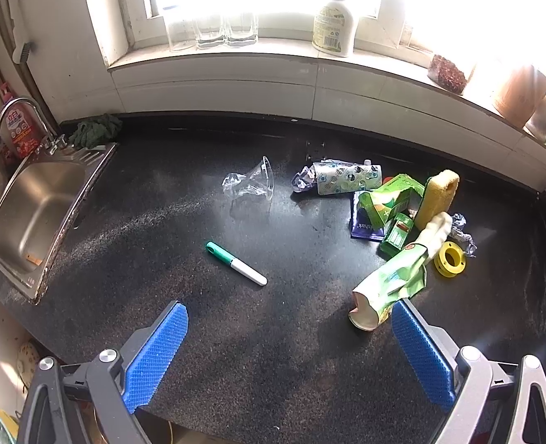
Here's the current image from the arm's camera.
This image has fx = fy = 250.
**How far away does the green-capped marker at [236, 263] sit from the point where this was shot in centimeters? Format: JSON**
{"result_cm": 33.2}

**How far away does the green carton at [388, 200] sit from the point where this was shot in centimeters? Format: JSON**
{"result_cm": 33.5}

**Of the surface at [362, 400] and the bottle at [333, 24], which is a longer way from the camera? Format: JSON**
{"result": "bottle at [333, 24]"}

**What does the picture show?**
A robot gripper with blue pads reaches over a dark kitchen counter holding a marker, crumpled wrappers and other small items, with a sink on the left and a bright window behind.

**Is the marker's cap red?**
No, it's green.

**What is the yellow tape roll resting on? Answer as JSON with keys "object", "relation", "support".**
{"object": "yellow tape roll", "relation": "on", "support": "black counter"}

